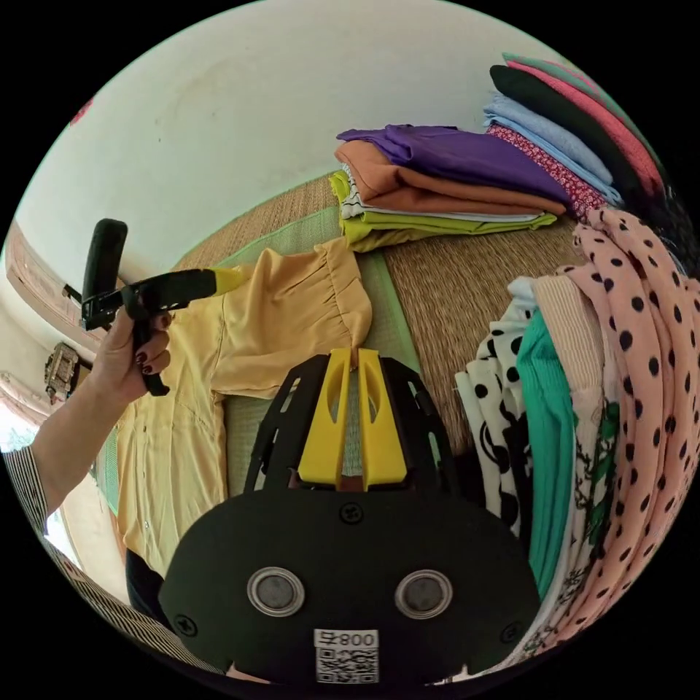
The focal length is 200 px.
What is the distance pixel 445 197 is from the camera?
0.616ft

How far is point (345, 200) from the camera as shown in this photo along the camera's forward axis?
24.3 cm

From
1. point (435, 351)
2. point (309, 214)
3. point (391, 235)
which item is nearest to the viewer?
point (435, 351)

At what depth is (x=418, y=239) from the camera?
270 mm

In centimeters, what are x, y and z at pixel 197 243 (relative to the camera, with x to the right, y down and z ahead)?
(-63.4, -45.0, 61.0)

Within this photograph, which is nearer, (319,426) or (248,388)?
(319,426)

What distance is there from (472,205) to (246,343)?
0.350m

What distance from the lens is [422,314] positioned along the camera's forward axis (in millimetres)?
222

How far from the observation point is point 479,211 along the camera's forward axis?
197mm

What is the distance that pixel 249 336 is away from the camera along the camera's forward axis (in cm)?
25.7

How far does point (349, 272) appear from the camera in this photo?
0.855 feet

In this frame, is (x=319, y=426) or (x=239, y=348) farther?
(x=239, y=348)

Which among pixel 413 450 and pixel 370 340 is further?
pixel 370 340

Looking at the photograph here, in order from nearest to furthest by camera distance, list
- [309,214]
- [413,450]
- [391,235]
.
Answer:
[413,450]
[391,235]
[309,214]

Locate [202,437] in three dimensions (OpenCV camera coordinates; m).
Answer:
(-0.238, 0.131, 0.254)

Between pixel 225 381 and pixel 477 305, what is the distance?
0.326 metres

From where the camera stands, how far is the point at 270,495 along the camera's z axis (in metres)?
0.047

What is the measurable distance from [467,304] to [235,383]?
0.301 metres

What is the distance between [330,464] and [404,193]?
25.9 cm

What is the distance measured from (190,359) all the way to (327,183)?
0.566 m

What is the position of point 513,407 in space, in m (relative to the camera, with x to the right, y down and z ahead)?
(0.127, 0.041, 0.129)

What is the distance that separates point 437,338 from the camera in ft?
0.674

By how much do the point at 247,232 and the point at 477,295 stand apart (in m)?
0.587
